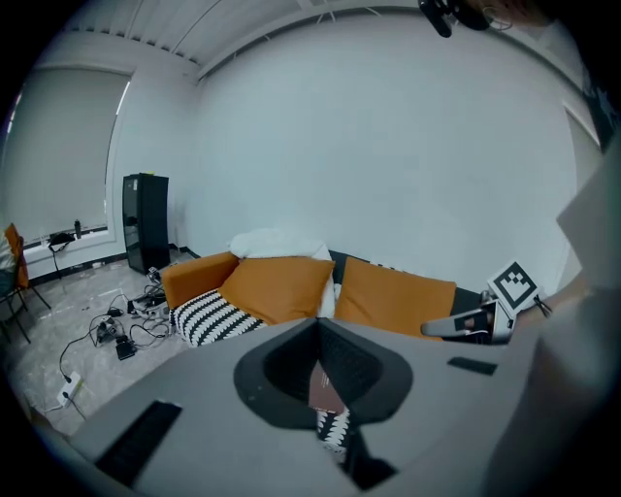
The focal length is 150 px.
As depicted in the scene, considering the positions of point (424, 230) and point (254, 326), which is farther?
point (424, 230)

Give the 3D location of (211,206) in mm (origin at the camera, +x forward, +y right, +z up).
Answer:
(1292, -1022, 415)

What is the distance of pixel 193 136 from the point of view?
1.302 metres

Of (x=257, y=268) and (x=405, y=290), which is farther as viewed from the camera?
(x=257, y=268)

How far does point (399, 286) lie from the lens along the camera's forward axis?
1.809ft

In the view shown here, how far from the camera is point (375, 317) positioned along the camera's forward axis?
0.518m

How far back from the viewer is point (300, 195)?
861mm

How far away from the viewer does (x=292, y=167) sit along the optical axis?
0.849 meters

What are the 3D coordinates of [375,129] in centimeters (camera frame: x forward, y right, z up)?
(61.4, 33.4, 62.0)

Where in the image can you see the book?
(329, 389)

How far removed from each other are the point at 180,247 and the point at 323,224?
2.120 metres

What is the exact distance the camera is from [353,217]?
756 mm

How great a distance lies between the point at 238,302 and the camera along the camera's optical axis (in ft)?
2.030

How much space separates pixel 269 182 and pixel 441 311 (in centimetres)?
118.8

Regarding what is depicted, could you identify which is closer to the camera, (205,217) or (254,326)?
(254,326)

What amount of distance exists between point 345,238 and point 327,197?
251 mm

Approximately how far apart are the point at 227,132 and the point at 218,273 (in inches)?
50.14

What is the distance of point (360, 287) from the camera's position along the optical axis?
60.4 centimetres
